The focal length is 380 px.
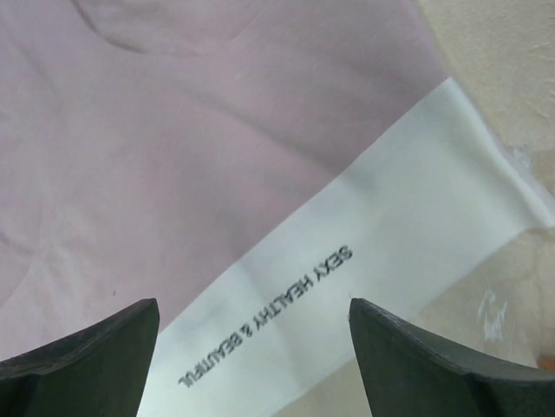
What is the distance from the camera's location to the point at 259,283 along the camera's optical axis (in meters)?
0.204

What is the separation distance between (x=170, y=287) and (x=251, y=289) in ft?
0.161

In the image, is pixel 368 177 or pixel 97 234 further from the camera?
pixel 97 234

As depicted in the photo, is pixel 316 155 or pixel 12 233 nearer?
pixel 316 155

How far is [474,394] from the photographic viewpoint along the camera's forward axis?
0.063m

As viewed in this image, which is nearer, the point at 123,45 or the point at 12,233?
the point at 123,45

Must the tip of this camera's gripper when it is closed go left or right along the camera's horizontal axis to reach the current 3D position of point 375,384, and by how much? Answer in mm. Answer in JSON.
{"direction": "right", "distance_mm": 39}

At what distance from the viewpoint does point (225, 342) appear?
0.693ft

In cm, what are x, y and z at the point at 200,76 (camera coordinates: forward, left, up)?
(20.0, 4.1, 7.1)

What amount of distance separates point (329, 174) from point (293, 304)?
71 mm

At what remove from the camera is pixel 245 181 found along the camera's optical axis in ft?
0.657

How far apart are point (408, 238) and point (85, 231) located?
18.4 cm

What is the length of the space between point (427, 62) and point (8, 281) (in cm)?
28.0

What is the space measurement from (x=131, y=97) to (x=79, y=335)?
0.153 m

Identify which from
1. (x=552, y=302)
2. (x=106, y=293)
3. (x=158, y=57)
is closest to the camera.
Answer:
(x=552, y=302)

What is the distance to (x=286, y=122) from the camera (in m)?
0.193

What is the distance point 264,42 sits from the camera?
192mm

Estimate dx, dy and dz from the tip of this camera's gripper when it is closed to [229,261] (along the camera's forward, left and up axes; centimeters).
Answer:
(6.1, 1.7, 0.9)

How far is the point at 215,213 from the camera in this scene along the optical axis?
20.5 cm

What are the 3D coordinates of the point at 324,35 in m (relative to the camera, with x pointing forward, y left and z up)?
(0.186, -0.023, 0.085)

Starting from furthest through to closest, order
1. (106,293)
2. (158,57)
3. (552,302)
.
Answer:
(106,293) → (158,57) → (552,302)

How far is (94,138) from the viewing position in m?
0.215

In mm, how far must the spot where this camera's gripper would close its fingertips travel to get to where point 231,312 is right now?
69

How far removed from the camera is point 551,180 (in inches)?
6.83

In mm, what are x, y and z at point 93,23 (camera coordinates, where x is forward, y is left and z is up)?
(209, 105, 105)

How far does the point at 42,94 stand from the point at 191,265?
138 millimetres

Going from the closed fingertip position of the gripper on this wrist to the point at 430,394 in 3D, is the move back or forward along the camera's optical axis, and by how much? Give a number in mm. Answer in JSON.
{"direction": "back", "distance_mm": 67}
